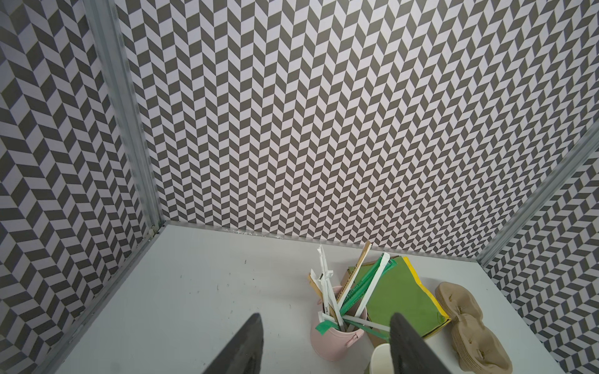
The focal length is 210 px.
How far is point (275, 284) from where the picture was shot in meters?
0.550

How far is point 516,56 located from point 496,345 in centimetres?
63.7

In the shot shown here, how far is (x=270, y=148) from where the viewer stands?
1.796ft

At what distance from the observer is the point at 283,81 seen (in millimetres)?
465

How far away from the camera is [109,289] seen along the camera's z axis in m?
0.458

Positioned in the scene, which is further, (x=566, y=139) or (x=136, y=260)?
(x=566, y=139)

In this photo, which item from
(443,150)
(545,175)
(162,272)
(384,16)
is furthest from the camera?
(545,175)

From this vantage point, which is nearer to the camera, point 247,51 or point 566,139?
point 247,51

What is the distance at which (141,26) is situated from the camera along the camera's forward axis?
397 millimetres

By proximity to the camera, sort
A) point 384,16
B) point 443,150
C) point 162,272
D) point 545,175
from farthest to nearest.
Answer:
point 545,175 > point 443,150 > point 162,272 > point 384,16

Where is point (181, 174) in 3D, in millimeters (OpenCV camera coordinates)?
(-368, -66, 564)

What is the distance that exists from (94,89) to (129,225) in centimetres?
30.4

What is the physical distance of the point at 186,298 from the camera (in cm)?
47.1

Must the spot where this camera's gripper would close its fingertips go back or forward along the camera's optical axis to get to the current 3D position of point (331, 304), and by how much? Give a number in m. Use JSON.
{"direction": "forward", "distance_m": 0.292}

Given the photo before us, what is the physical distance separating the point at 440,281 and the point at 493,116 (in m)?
0.494

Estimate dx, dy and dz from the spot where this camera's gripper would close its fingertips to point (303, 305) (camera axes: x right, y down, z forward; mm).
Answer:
(-36, 196, 429)

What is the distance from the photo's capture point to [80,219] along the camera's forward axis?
16.10 inches

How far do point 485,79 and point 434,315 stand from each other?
0.557m

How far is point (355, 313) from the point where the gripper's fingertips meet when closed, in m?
0.400

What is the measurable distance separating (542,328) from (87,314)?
121.4 cm

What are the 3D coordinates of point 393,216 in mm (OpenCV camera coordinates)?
(256, 49, 707)

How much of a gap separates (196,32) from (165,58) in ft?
0.273

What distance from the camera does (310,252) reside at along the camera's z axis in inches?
26.37

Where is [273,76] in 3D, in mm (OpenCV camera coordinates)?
(-95, -255, 457)

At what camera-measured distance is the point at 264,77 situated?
45.7 centimetres

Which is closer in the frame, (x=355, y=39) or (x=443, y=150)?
(x=355, y=39)

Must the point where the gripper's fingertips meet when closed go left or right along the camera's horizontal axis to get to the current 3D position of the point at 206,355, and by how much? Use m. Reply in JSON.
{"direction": "left", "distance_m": 0.214}
